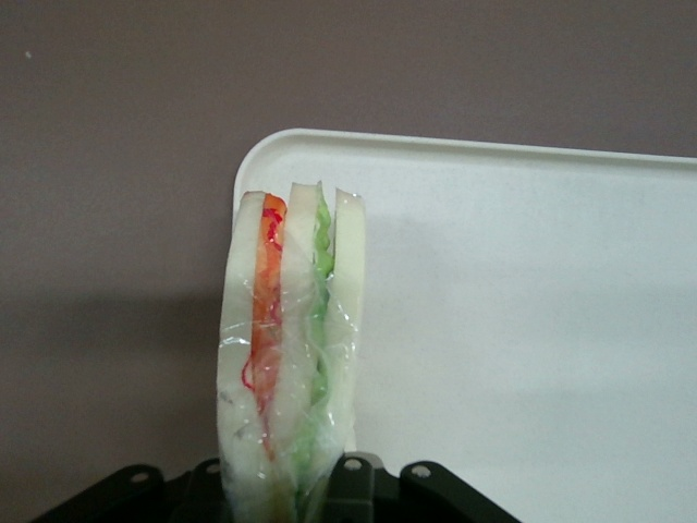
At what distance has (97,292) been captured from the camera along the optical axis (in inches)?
8.96

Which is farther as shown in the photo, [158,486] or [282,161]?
[282,161]

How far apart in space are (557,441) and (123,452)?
9.68 inches

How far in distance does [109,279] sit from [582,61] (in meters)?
0.302

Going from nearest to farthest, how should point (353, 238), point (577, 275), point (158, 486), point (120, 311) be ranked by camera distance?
point (158, 486) → point (353, 238) → point (120, 311) → point (577, 275)

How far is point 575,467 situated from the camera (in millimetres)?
249

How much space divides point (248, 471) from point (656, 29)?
12.95 inches

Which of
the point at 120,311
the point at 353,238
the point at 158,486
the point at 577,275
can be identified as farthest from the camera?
the point at 577,275

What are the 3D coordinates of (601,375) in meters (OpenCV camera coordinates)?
(0.151, 0.065, 0.253)

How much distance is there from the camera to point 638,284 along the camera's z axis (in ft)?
0.847

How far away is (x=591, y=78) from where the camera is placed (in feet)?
0.835

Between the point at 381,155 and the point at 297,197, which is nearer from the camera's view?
the point at 297,197

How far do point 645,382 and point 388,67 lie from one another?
246 millimetres

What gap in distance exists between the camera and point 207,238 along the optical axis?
0.765 feet

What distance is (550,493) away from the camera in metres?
0.247

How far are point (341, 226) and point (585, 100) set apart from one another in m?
0.207

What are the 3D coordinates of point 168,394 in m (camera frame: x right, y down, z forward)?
(-0.100, 0.070, 0.230)

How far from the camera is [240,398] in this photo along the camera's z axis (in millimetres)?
111

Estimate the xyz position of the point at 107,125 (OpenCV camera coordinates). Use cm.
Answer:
(-13.4, -7.7, 23.0)

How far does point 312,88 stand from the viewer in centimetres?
24.0

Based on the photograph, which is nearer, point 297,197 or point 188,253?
point 297,197

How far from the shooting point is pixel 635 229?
0.853 ft

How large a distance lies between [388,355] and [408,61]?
17.0 centimetres
